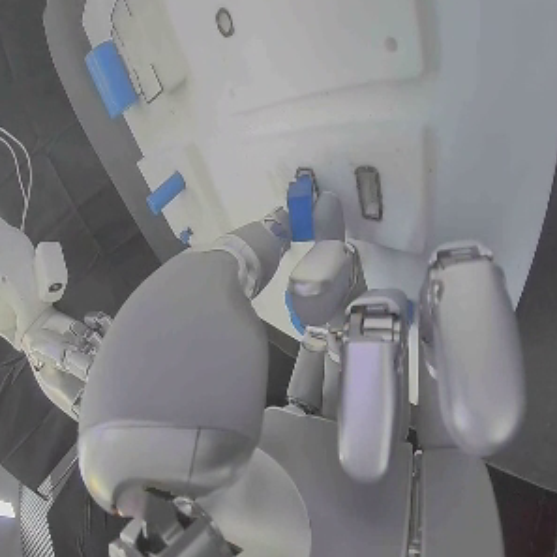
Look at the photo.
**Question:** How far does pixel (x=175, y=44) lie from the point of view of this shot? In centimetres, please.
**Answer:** I'd estimate 13.6 centimeters.

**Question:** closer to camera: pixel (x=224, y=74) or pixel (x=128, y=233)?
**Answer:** Pixel (x=224, y=74), by the look of it.

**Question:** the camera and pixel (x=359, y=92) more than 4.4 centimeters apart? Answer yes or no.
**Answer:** Yes.

